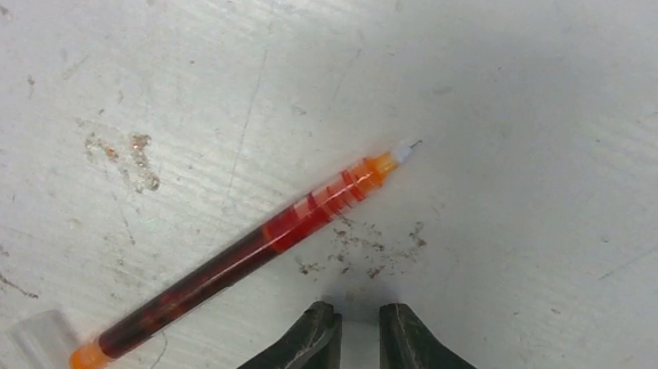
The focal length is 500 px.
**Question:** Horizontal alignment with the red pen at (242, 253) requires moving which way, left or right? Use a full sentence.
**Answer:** The red pen at (242, 253) is positioned to the gripper's left.

